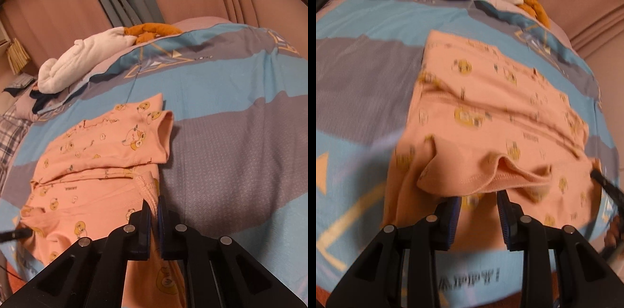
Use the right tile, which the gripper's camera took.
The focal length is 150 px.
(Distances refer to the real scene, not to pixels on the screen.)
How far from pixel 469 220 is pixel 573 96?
510 mm

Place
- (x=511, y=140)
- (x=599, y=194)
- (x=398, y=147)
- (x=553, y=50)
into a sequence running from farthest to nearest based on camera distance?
(x=553, y=50), (x=599, y=194), (x=511, y=140), (x=398, y=147)

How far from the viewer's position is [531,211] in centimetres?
15.2

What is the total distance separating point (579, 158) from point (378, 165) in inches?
12.72

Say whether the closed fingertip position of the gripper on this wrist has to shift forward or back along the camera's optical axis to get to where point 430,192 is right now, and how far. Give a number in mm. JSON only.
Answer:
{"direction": "back", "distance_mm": 22}

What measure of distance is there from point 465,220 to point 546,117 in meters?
0.205

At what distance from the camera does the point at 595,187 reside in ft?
0.678

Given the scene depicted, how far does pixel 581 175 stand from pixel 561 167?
0.062m

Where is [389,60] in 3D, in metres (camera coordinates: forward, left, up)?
(0.140, 0.108, 0.120)

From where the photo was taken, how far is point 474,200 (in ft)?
0.427

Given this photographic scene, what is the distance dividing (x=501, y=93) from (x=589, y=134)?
1.179 feet

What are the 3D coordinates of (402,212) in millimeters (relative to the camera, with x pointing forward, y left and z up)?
(98, 53, -45)

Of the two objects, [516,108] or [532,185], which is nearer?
[532,185]

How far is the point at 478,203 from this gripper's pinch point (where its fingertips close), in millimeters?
10

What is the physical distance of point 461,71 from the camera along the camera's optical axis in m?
0.162

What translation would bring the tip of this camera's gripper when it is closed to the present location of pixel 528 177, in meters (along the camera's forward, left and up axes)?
(0.002, -0.046, 0.013)

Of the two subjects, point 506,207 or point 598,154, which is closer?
point 506,207

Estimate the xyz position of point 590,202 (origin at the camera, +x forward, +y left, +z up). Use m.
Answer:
(0.197, -0.232, -0.095)

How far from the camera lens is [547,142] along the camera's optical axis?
0.698ft

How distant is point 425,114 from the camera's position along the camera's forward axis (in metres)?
0.136

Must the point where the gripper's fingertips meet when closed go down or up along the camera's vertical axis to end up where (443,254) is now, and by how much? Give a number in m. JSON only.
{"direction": "down", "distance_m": 0.052}

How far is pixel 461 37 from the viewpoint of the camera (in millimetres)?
211

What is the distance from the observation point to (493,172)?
0.119 metres

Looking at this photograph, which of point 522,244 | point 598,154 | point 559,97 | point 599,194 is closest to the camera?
point 522,244

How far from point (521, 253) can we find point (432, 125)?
0.172 meters

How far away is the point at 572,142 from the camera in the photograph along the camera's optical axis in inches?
9.57
